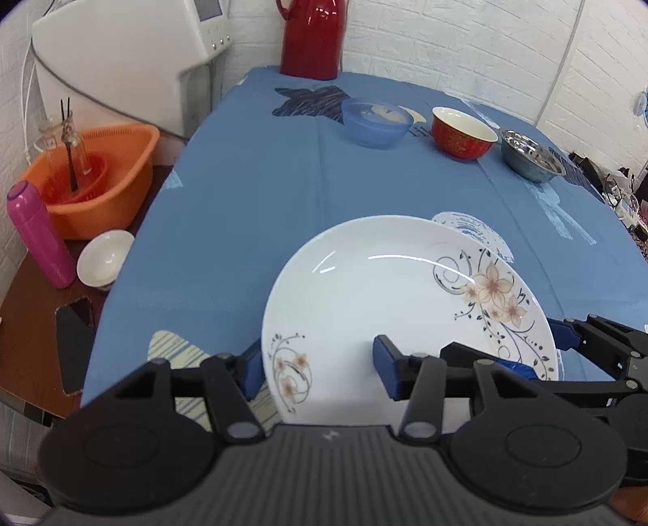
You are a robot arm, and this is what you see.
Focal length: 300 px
<question>How far away does the small white bowl located at [105, 259] sit from the point where this was shot? I need it in inches.</question>
<answer>Around 15.2 inches</answer>
<question>Is the white appliance located at [121, 60] nearer than 9 inches to the camera or not?</question>
<answer>No</answer>
<question>More than 6.7 inches between the camera and the red bowl located at [462, 134]?</question>
<answer>Yes</answer>
<question>closer one? the red thermos located at [312, 36] / the orange basin located at [127, 194]</question>
<answer>The orange basin</answer>
<question>Please report the distance between the lens and the point at [537, 183]. I need it in inches.</question>
<answer>Around 17.2 inches</answer>
